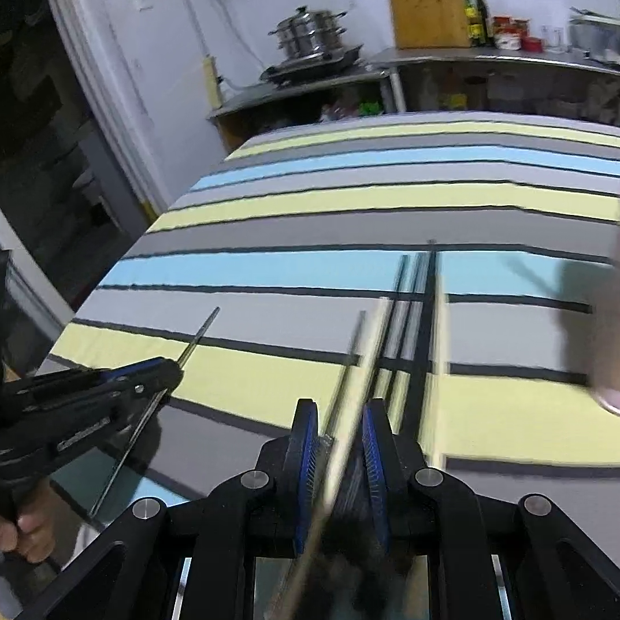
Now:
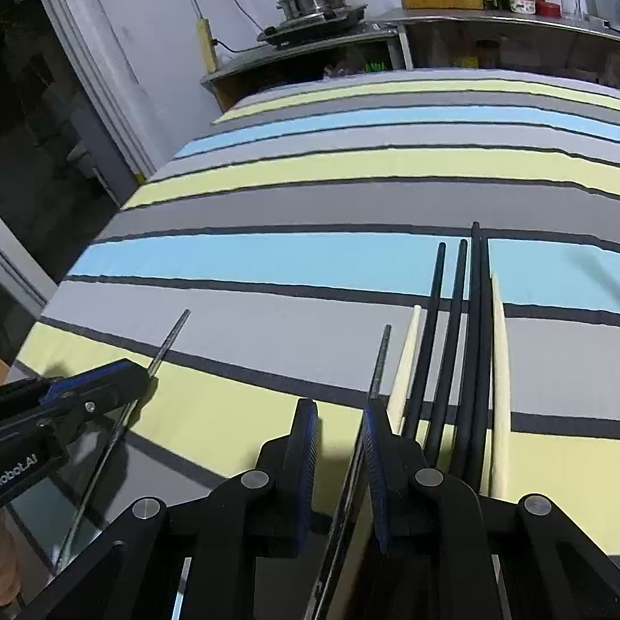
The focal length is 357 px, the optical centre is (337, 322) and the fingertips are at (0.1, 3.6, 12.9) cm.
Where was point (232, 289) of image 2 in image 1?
[249, 292]
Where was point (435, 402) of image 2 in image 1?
[396, 359]
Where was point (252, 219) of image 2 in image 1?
[262, 242]
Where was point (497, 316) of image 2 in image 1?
[442, 302]
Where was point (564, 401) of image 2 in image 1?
[491, 355]
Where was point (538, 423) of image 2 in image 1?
[471, 370]
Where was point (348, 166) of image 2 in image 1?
[338, 200]
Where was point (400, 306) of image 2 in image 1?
[372, 298]
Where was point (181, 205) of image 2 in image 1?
[201, 230]
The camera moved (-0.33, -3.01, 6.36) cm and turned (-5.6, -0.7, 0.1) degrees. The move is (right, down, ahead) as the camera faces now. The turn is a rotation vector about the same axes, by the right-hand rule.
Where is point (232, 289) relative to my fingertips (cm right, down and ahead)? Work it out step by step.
Same point in image 1: (249, 292)
Lens distortion: small
With the camera's turn undone = (249, 292) rotated by (5.6, 0.7, -0.1) degrees = (252, 257)
Disparity in y = 257 - 289 = -32 px
Pixels from centre = 257 - 322 = -65 px
Depth = (focal length · move down - pixels from centre · move ahead) / disparity = (357 · (-3.01) - (-65) · 6.36) / (-32) = (-1074.57 - (-413.4)) / (-32) = -661.17 / (-32) = 20.7 cm
Right of the camera ≈ -6.3 cm
Down from the camera ≈ -2.0 cm
From the fingertips = (right, down, depth) - fingertips = (-6.3, -2.0, 20.7) - (0.1, 3.6, 12.9) = (-6.4, -5.6, 7.8) cm
Is that point where the fingertips would close? no
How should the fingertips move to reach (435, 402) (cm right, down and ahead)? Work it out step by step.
Same point in image 1: (396, 359)
Lens distortion: small
With the camera's turn undone = (396, 359) rotated by (5.6, 0.7, -0.1) degrees = (400, 324)
Disparity in y = 324 - 402 = -78 px
Pixels from centre = 324 - 322 = 2 px
Depth = (focal length · move down - pixels from centre · move ahead) / disparity = (357 · (-3.01) - 2 · 6.36) / (-78) = (-1074.57 - 12.72) / (-78) = -1087.29 / (-78) = 13.9 cm
Right of the camera ≈ 4.0 cm
Down from the camera ≈ 3.2 cm
From the fingertips = (right, down, depth) - fingertips = (4.0, 3.2, 13.9) - (0.1, 3.6, 12.9) = (3.9, -0.4, 1.0) cm
Is that point where the fingertips would close? maybe
